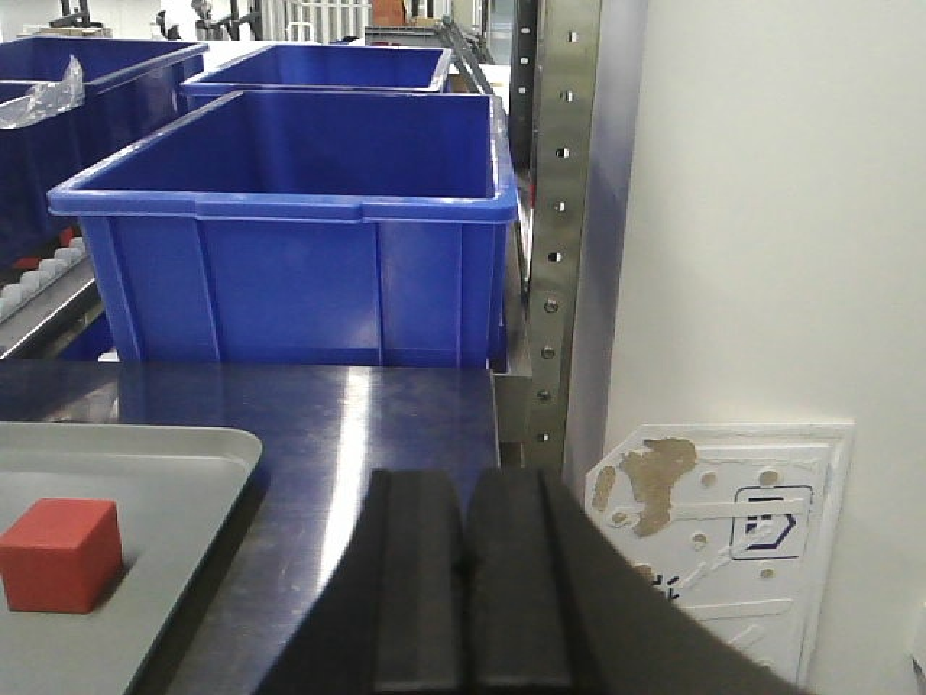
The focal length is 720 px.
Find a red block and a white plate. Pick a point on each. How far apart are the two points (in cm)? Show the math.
Red block: pixel (58, 553), depth ≈ 29.2 cm
White plate: pixel (731, 537), depth ≈ 83.7 cm
Offset across the image ≈ 49.9 cm
Depth offset = 83.7 - 29.2 = 54.5 cm
Distance = √(offset across the image² + depth offset²) = √(49.9² + 54.5²) = 73.9 cm
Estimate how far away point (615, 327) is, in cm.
78.2
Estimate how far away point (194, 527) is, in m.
0.364
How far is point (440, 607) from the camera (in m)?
0.079
